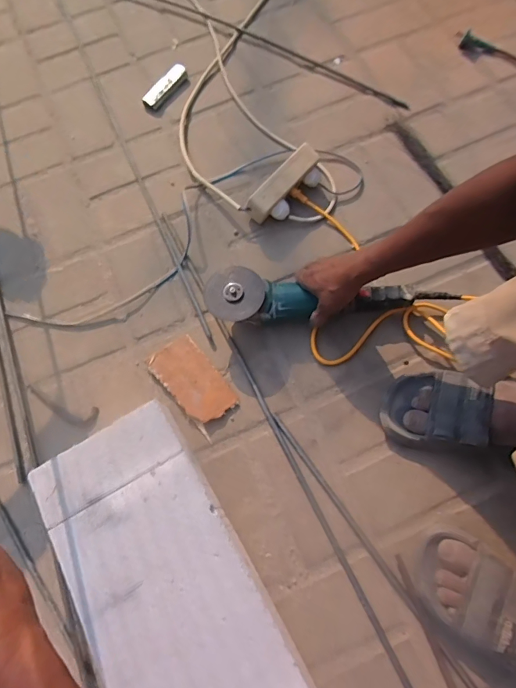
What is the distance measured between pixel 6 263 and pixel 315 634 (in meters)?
0.779

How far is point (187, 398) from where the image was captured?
655 millimetres

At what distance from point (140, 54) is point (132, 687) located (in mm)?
1130

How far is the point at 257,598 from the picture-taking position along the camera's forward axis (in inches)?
19.85

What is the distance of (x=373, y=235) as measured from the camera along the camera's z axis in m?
0.734

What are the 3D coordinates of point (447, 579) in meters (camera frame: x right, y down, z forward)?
(0.244, 0.303, 0.536)

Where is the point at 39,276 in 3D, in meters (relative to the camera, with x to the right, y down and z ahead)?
(-0.392, -0.122, 0.749)

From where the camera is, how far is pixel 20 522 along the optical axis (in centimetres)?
61.5

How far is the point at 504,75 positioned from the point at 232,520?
3.055 ft

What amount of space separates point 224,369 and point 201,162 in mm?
412

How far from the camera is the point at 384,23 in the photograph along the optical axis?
33.90 inches

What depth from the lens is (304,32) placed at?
876mm

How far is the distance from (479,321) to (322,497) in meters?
0.400

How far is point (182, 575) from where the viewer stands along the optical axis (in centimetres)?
51.7

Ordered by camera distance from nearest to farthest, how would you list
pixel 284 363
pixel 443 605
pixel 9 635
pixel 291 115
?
pixel 9 635 < pixel 443 605 < pixel 284 363 < pixel 291 115

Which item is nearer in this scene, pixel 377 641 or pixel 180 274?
pixel 377 641

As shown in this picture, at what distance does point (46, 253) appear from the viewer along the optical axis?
762 millimetres

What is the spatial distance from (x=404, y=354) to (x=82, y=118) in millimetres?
790

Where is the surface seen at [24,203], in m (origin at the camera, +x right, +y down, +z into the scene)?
(-0.444, -0.267, 0.794)

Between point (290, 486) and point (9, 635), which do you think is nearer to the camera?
point (9, 635)

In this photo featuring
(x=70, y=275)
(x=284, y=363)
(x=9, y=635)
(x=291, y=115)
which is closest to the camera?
(x=9, y=635)

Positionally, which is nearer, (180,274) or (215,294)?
(215,294)

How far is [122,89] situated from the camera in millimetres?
872
